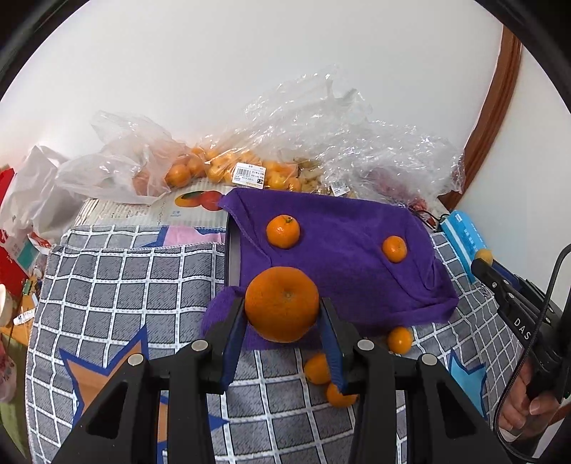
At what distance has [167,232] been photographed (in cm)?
27.2

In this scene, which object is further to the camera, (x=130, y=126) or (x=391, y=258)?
(x=391, y=258)

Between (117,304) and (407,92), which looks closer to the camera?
(117,304)

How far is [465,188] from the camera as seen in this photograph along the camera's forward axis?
0.51 m

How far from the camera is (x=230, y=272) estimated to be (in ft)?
0.78

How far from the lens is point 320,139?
1.155ft

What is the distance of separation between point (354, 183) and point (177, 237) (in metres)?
0.30

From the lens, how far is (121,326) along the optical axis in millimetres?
181

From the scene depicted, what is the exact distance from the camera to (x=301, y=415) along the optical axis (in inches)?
6.54

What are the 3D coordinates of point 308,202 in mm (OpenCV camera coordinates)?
(41, -70, 332)

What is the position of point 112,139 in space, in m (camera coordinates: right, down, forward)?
(-0.201, -0.128, 0.179)

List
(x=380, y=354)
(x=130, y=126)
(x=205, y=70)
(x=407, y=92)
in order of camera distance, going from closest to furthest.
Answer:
1. (x=380, y=354)
2. (x=130, y=126)
3. (x=205, y=70)
4. (x=407, y=92)

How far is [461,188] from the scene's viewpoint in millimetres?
411

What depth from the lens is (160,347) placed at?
7.06 inches

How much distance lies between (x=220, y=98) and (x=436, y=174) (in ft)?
1.66

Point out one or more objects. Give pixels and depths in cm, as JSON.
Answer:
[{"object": "grey checked blanket", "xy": [125, 286], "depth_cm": 21.2}, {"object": "fuzzy purple towel", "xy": [343, 257], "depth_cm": 30.2}]

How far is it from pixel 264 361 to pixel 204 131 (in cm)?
39.8

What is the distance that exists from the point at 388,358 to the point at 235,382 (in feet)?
0.55
